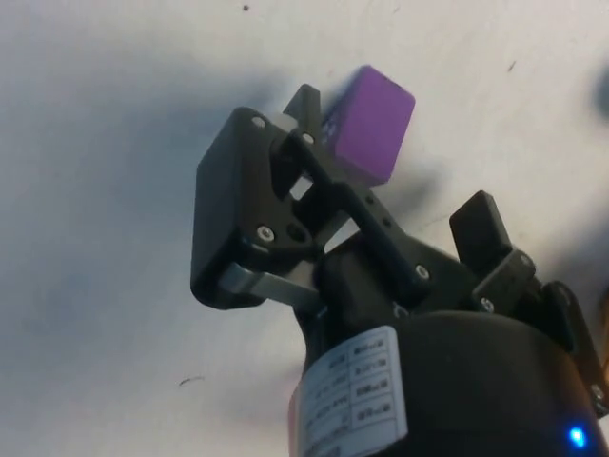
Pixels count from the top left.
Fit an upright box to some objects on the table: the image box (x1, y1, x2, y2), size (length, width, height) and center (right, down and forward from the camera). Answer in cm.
- purple block: [323, 66, 416, 186], [3.4, 2.9, 3.4], [2.7, -4.4, 24.2] cm

